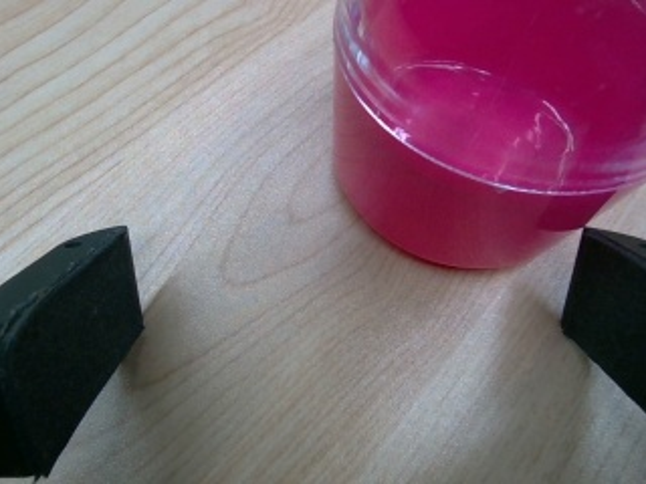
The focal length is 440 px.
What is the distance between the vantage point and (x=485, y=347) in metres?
0.094

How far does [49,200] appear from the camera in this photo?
0.349ft

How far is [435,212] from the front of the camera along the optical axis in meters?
0.081

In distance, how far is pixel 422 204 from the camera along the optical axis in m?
0.080

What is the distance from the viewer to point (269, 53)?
0.127 meters

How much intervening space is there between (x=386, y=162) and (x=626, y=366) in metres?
0.053

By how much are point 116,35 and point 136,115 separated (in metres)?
0.032

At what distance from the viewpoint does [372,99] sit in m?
0.072

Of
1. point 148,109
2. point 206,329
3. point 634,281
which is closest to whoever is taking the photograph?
point 634,281

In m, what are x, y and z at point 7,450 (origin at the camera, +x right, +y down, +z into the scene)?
(-0.041, 0.027, 0.055)

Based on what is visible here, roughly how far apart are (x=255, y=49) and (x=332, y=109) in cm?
3.1

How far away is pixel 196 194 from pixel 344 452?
0.221ft

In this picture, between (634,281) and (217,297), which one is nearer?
(634,281)

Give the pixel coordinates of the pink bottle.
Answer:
(513, 130)

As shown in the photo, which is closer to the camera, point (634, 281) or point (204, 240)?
point (634, 281)

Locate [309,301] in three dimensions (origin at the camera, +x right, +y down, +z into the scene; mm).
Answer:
(-3, 13, 97)

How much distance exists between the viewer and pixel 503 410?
8.9 cm

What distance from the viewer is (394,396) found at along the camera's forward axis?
90mm
